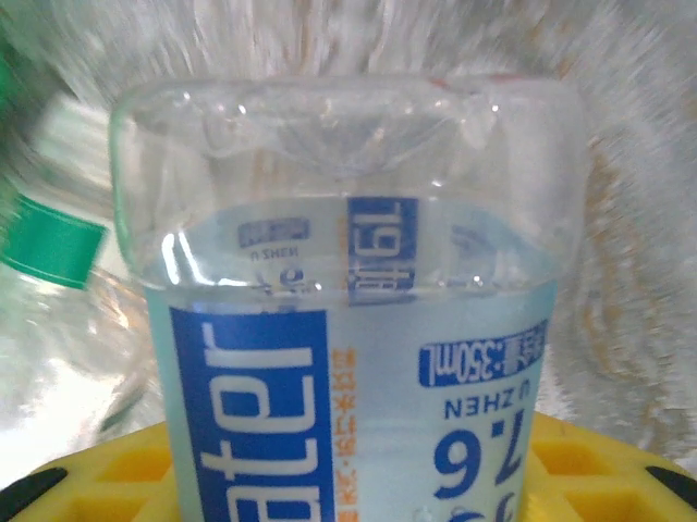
- the spot at 621,30 vs the blue-and-white label at 349,360 nearer: blue-and-white label at 349,360
- the spot at 52,255 range from camera (cm): 11.0
- sensor-to-spot at 187,46 distance (cm): 14.5
- the spot at 25,99 camera range (cm): 14.8
- the blue-and-white label at 349,360 / the spot at 620,104 distance (cm): 14.8
- depth at the spot at 482,46 (cm): 14.2
- the spot at 638,113 depth (cm): 14.4
- measured depth of the spot at 620,104 (cm): 14.4
